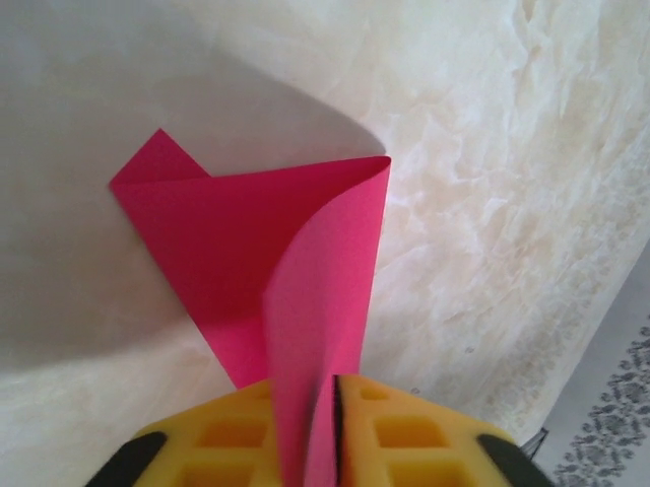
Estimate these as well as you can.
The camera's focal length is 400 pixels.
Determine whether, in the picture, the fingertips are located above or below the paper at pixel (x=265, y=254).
below
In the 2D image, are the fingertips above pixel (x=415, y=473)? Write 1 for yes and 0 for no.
1
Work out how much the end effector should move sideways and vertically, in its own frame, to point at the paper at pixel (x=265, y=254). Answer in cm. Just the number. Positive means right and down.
-1.4, -2.7
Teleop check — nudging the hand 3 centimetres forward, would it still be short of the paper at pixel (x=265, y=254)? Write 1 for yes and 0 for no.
0
